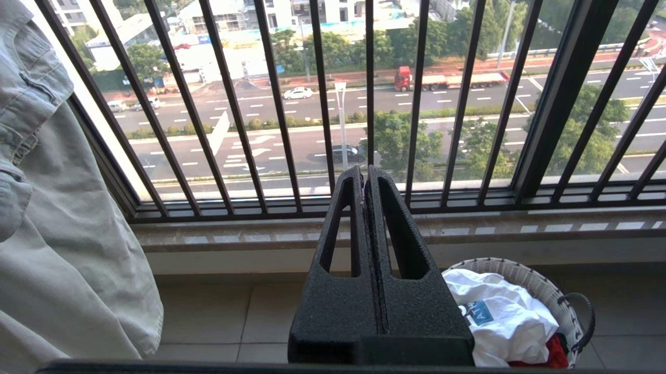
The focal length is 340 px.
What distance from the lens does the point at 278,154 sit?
3.611 feet

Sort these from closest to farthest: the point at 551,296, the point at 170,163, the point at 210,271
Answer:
the point at 551,296 < the point at 170,163 < the point at 210,271

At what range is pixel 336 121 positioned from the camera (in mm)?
1003

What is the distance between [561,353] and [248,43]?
1.037 meters

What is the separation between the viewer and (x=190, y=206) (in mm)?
1220

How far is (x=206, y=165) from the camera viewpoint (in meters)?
1.135

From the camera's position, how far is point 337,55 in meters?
0.862

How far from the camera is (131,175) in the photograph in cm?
117.1

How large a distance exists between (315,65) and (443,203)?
0.632 m

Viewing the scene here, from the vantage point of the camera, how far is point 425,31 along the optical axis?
0.807 m

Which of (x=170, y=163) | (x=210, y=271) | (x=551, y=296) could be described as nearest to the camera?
(x=551, y=296)

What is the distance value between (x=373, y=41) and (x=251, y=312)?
3.315ft

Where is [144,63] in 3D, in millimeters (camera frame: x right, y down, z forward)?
(-497, -337, 881)

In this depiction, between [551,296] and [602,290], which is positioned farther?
[602,290]

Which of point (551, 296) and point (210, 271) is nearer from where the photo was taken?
point (551, 296)

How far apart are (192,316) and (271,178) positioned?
0.601 m

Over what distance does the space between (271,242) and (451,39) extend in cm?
80.8

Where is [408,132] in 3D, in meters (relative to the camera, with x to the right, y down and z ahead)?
(0.226, -0.180, 1.021)

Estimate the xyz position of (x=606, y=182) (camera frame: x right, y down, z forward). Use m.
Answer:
(0.902, -0.032, 1.101)

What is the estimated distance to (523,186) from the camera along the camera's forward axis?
1.127 metres

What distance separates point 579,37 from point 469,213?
23.84 inches

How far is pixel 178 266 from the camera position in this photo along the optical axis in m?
1.334
